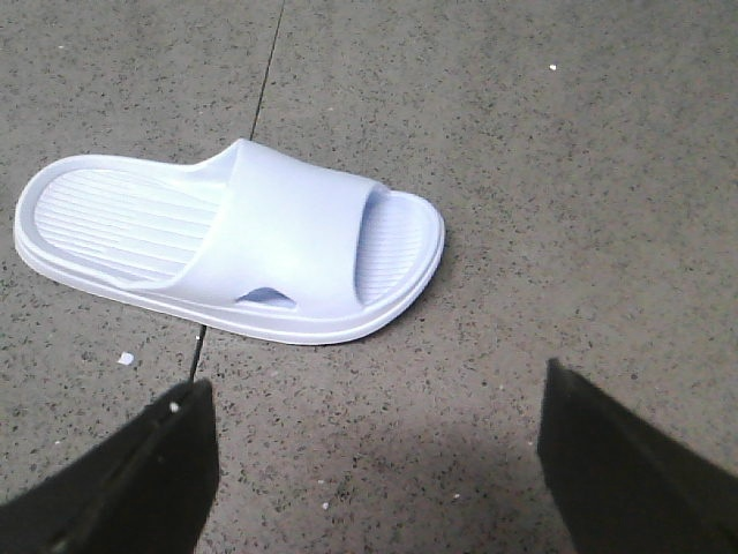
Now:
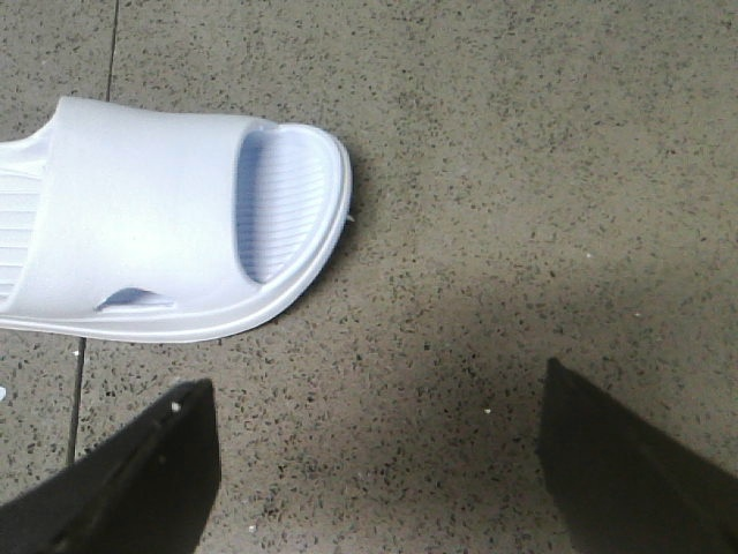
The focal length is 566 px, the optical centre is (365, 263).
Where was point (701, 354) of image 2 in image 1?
[705, 428]
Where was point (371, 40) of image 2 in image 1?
[461, 145]
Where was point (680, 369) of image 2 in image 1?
[688, 437]
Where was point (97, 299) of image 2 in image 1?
[240, 292]
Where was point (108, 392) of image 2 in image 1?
[219, 374]
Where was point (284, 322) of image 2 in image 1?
[369, 343]
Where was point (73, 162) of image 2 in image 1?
[245, 186]
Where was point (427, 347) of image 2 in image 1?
[484, 384]
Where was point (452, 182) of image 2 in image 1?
[515, 260]
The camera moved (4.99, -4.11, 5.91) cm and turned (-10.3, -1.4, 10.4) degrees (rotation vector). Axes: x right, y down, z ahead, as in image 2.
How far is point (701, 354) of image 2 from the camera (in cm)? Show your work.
Same point in image 1: (705, 428)
Lens distortion: small
Without the rotation = (705, 428) rotated by (10.3, 1.4, -10.4) degrees = (730, 260)
Disparity in y = 260 - 354 = -94 px
Pixels from centre = 260 - 263 = -3 px
Depth = (focal length * move down - pixels from centre * move ahead) / disparity = (566 * (-4.11) - (-3) * 5.91) / (-94) = (-2326.26 - (-17.73)) / (-94) = -2308.53 / (-94) = 24.6 cm
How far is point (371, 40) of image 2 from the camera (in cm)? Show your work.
Same point in image 1: (461, 145)
Lens distortion: small
Without the rotation = (461, 145) rotated by (10.3, 1.4, -10.4) degrees = (447, 15)
Disparity in x = 447 - 371 = 76 px
Pixels from centre = 447 - 365 = 82 px
Depth = (focal length * move right - pixels from centre * move ahead) / disparity = (566 * 4.99 - 82 * 5.91) / 76 = (2824.34 - 484.62) / 76 = 2339.72 / 76 = 30.8 cm
